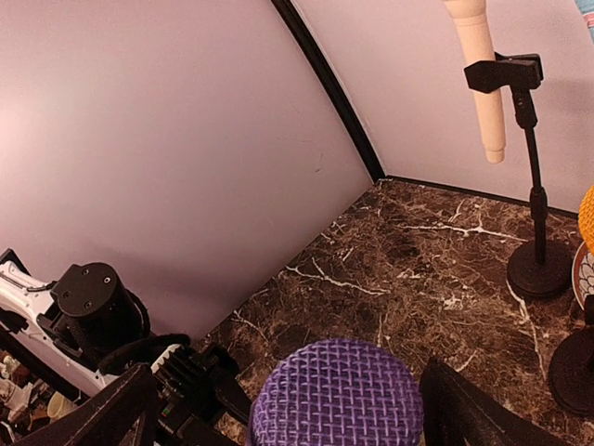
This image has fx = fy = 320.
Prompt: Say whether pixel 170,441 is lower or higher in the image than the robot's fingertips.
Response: Lower

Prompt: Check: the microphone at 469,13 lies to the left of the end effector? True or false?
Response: False

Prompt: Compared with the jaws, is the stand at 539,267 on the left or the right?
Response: Right

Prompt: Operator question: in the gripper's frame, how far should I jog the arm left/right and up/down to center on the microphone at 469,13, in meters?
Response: Right 0.166 m and up 0.169 m

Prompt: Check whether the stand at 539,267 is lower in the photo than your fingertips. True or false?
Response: False

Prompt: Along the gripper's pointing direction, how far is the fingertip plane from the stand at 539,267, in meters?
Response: 0.235 m

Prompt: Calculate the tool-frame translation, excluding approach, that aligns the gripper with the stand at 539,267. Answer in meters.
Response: Right 0.361 m and down 0.123 m

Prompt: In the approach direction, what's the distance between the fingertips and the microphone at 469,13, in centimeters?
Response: 21.8 cm

